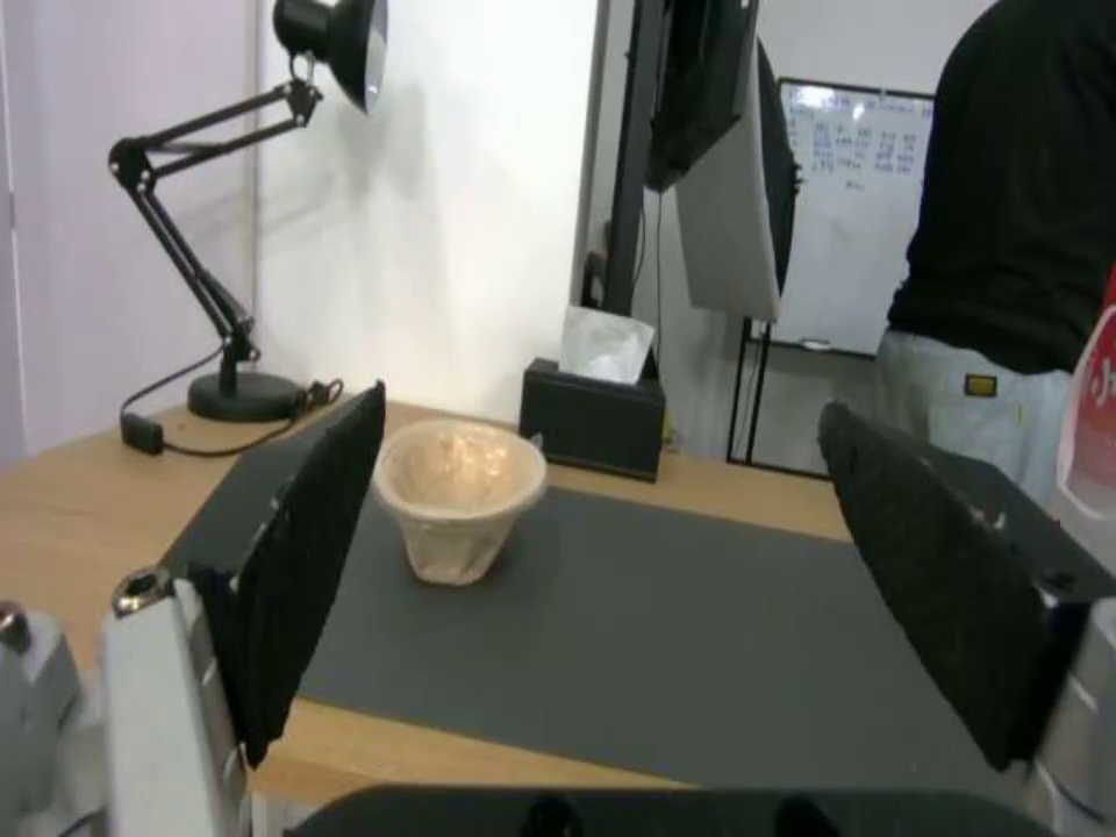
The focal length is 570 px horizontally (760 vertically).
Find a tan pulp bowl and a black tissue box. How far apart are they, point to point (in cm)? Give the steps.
Tan pulp bowl: at (455, 480), depth ≈ 56.8 cm
Black tissue box: at (599, 426), depth ≈ 77.1 cm
Difference in the image plane ≈ 16.6 cm
Depth difference = 77.1 - 56.8 = 20.3 cm
Distance = √(difference in the image plane² + depth difference²) = √(16.6² + 20.3²) = 26.2 cm
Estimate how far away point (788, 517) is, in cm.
73.3
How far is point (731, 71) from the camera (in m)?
0.824
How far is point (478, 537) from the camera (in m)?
0.438
